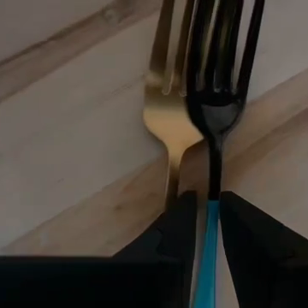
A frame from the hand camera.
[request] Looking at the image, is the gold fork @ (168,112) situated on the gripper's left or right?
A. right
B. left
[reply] B
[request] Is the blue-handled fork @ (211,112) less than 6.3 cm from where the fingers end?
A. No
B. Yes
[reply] B
